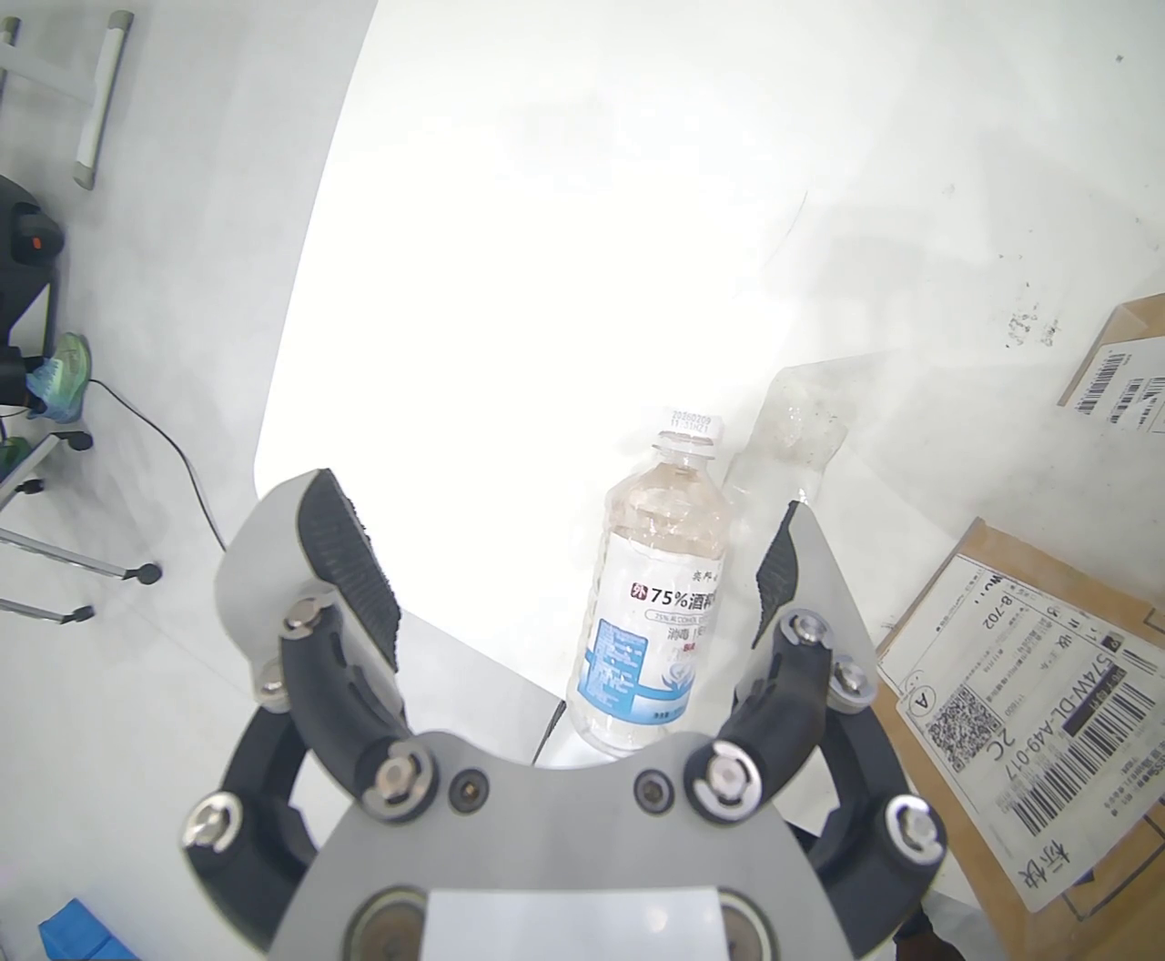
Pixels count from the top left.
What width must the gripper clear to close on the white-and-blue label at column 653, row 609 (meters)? 0.051 m
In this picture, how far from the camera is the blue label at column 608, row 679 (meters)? 0.214 m
